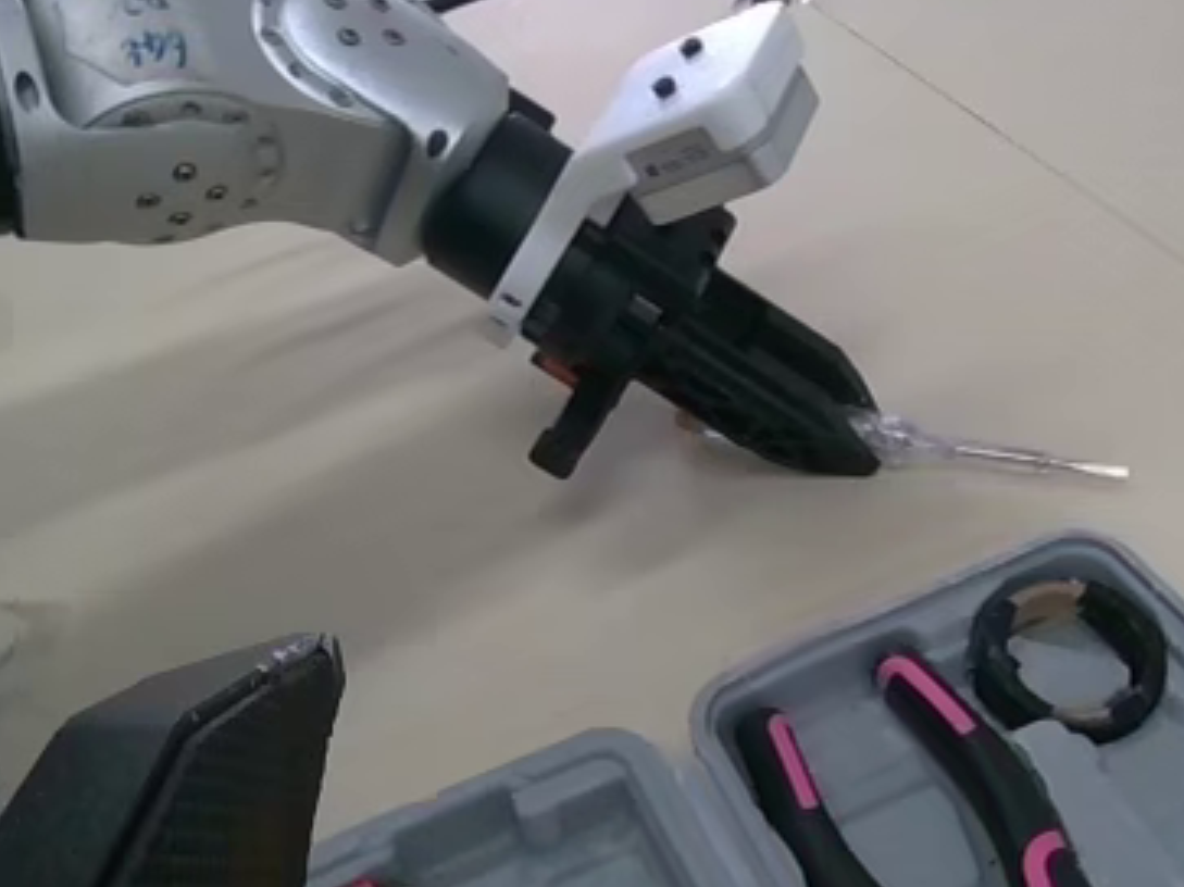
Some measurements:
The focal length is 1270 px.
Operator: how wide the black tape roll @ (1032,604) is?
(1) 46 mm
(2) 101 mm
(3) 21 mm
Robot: 1
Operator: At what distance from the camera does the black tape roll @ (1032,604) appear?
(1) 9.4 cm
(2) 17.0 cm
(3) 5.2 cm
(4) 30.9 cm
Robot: 4
